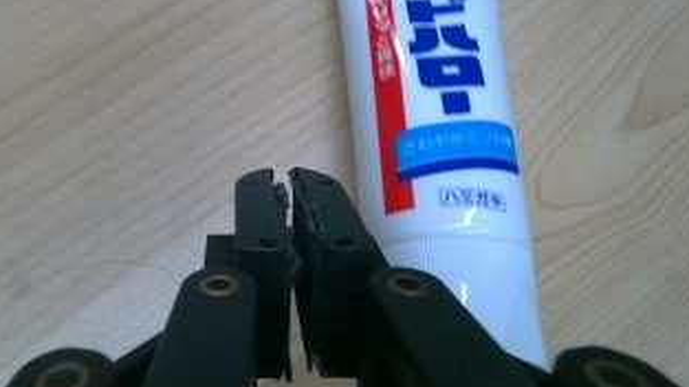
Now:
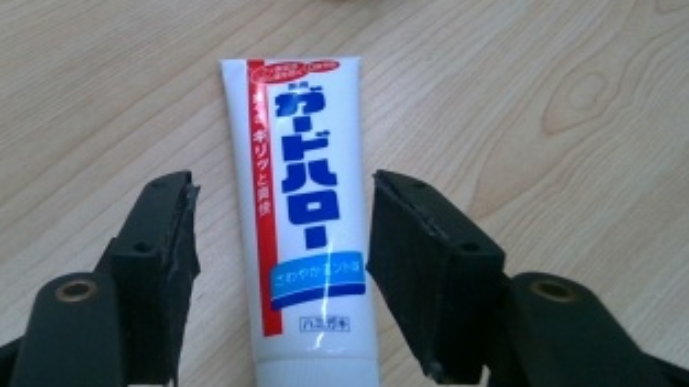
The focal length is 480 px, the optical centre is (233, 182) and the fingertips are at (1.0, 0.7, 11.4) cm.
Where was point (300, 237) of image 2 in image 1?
[435, 101]
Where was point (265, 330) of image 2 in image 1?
[388, 206]
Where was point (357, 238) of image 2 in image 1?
[506, 111]
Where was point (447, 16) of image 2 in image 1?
out of view
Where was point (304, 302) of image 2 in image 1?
[444, 172]
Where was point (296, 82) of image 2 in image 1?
out of view
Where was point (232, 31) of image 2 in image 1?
out of view
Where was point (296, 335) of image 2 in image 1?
[434, 210]
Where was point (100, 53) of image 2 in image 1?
out of view
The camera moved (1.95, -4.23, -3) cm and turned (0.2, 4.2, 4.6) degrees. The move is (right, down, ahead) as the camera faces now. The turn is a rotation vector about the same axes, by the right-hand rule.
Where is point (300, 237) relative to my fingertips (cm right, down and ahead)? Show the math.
Match in image 1: (435, 101)
Lens distortion: small
Corrected for the turn = (435, 101) rotated by (-0.2, -4.2, -4.6) degrees = (388, 91)
Shift in y = 91 - 237 = -146 px
Pixels from centre = 91 - 182 = -91 px
Depth = (focal length * move down - pixels from centre * move ahead) / shift = (480 * (-4.23) - (-91) * (-3)) / (-146) = (-2030.4 - 273) / (-146) = -2303.4 / (-146) = 15.8 cm
Right of the camera = (x - centre x) * depth / focal length = (300 - 233) * 15.8 / 480 = 2.2 cm
Down from the camera = (y - centre y) * depth / focal length = (237 - 182) * 15.8 / 480 = 1.8 cm
From the fingertips = (right, down, depth) - fingertips = (2.2, 1.8, 15.8) - (1.0, 0.7, 11.4) = (1.2, 1.1, 4.4) cm
If I closed now, would that point be between the fingertips? no
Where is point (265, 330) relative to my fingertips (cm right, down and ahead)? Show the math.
Match in image 1: (388, 206)
Lens distortion: small
Corrected for the turn = (388, 206) rotated by (-0.2, -4.2, -4.6) degrees = (351, 196)
Shift in y = 196 - 330 = -134 px
Pixels from centre = 196 - 182 = 14 px
Depth = (focal length * move down - pixels from centre * move ahead) / shift = (480 * (-4.23) - 14 * (-3)) / (-134) = (-2030.4 - (-42)) / (-134) = -1988.4 / (-134) = 14.8 cm
Right of the camera = (x - centre x) * depth / focal length = (265 - 233) * 14.8 / 480 = 1.0 cm
Down from the camera = (y - centre y) * depth / focal length = (330 - 182) * 14.8 / 480 = 4.6 cm
From the fingertips = (right, down, depth) - fingertips = (1.0, 4.6, 14.8) - (1.0, 0.7, 11.4) = (0.0, 3.9, 3.4) cm
If I closed now, would that point be between the fingertips? no
